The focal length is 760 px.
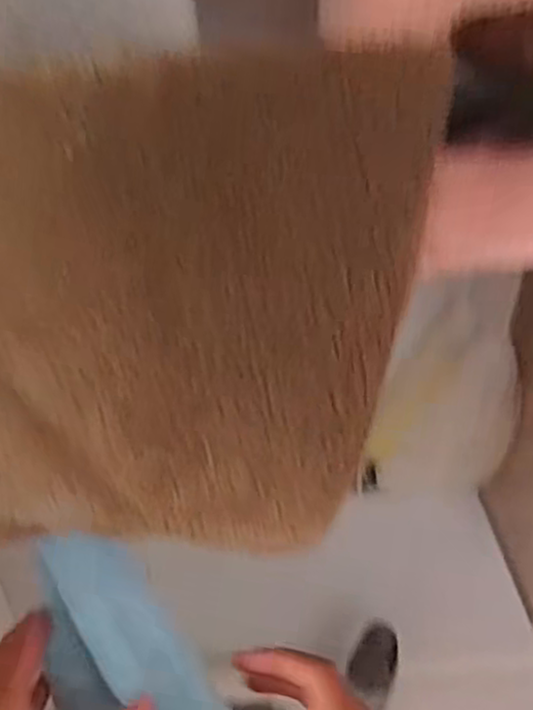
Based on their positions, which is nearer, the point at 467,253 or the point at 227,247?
the point at 227,247

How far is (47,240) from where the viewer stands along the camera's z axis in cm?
22.3

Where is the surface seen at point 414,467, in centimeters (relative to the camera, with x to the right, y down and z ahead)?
(8.6, 6.7, 45.0)

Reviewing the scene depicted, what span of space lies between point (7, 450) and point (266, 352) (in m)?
0.100

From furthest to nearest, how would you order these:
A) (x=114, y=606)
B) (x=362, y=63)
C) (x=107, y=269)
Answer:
(x=114, y=606), (x=107, y=269), (x=362, y=63)

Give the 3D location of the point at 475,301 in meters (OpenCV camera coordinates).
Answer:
(0.111, -0.027, 0.423)

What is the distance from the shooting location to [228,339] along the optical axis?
253mm

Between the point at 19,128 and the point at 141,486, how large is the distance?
0.449ft

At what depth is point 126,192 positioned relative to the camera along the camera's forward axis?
21.9cm

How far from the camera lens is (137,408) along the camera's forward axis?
26.4 centimetres

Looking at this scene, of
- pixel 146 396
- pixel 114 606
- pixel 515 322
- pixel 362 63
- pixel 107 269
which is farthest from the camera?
pixel 515 322

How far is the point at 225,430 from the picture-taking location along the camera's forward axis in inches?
10.71

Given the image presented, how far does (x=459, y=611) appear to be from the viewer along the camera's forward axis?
2.289 ft

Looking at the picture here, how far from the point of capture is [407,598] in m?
0.700

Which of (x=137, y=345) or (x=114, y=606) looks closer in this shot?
(x=137, y=345)

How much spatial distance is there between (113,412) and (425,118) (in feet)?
0.438

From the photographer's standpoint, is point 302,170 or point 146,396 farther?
point 146,396

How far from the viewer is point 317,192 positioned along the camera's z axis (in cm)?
22.6

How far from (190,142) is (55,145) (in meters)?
0.036

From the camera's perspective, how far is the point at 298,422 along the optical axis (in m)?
0.267

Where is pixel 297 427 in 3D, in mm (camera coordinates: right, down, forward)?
(11, 26, 268)

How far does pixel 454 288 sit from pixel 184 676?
0.811ft

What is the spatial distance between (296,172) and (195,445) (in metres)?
0.105
